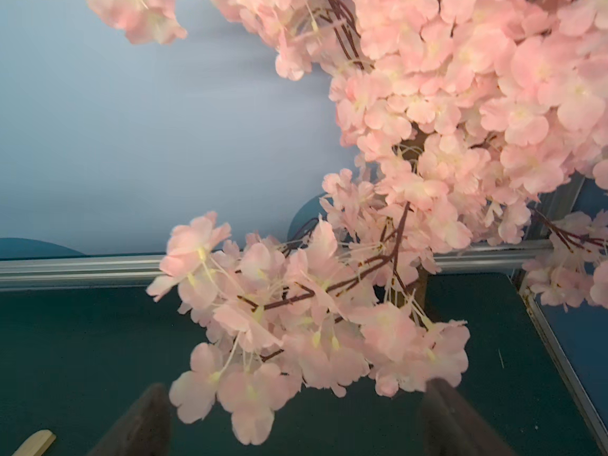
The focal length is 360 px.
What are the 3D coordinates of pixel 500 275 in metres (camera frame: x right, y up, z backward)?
(0.354, -0.078, -0.667)

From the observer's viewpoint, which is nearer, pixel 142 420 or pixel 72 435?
pixel 142 420

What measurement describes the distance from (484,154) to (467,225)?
8.3 cm

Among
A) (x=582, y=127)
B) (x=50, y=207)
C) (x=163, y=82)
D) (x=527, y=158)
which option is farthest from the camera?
(x=50, y=207)

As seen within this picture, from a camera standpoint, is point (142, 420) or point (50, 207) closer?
point (142, 420)

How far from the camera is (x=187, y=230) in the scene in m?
0.210

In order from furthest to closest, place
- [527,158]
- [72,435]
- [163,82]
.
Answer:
[72,435]
[163,82]
[527,158]

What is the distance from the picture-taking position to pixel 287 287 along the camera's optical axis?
0.242 metres

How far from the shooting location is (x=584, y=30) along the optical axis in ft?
0.585

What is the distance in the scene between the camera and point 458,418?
0.269 ft

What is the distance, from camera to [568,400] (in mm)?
510

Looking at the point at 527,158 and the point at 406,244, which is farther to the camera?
the point at 406,244

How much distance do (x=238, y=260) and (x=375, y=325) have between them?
0.332 feet

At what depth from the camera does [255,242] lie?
0.262m

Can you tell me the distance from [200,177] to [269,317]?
0.388 meters

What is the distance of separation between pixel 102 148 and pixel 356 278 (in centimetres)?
47.0

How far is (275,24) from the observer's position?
246 mm

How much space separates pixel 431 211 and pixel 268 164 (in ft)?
0.965

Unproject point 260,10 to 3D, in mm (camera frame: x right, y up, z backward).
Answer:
(-31, 143, -240)

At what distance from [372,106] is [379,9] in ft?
0.196

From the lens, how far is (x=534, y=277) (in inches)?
15.07

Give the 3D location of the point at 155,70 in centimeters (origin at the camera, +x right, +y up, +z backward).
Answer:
(-20.0, 19.8, -45.6)

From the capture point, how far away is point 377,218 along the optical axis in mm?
315
